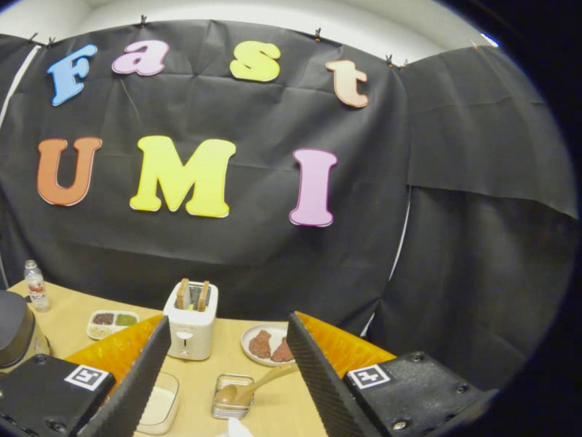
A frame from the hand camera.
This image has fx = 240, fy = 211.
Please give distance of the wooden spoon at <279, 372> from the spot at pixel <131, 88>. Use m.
1.080
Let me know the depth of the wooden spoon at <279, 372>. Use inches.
12.3
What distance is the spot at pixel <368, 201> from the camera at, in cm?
91.5
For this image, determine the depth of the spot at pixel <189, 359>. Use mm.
454
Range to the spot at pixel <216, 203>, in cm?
77.7
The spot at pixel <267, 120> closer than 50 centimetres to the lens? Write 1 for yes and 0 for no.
0
